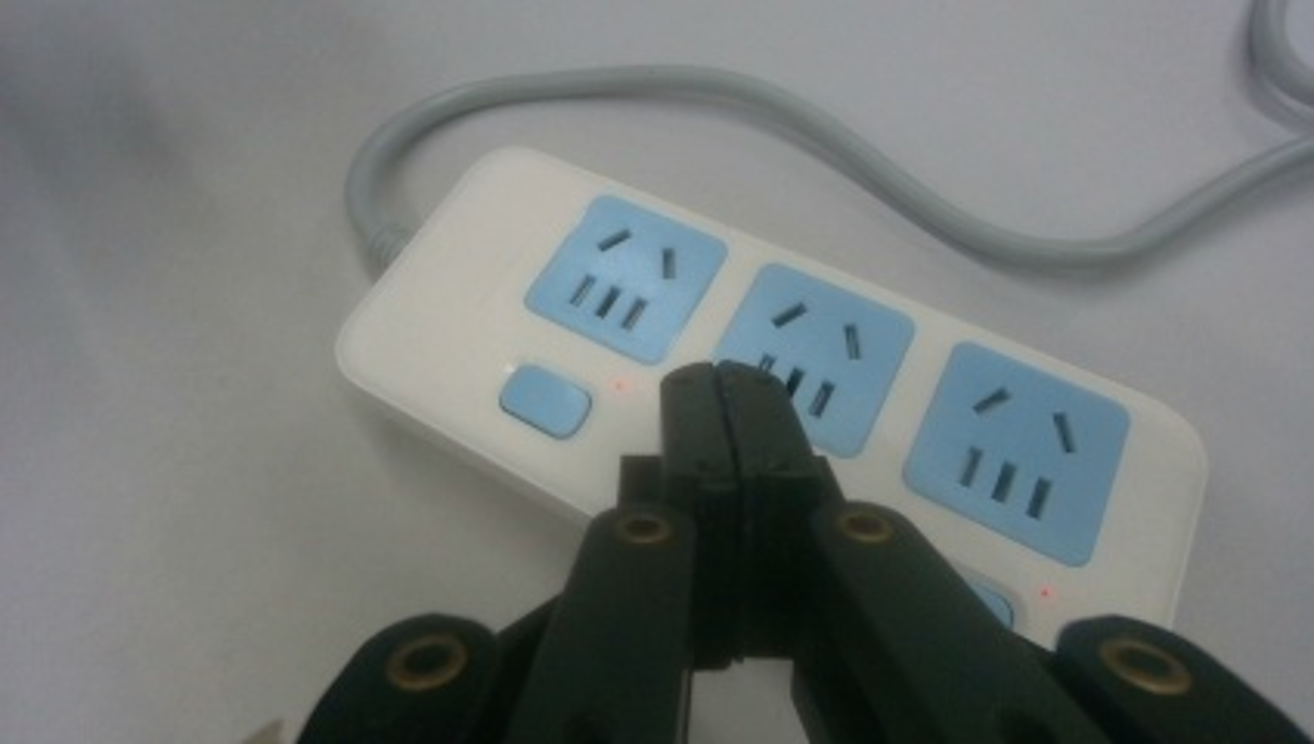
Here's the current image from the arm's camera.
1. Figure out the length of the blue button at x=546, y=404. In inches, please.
0.7 in.
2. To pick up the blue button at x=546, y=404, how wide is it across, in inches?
0.4 in.
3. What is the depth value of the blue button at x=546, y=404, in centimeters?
13.4 cm.
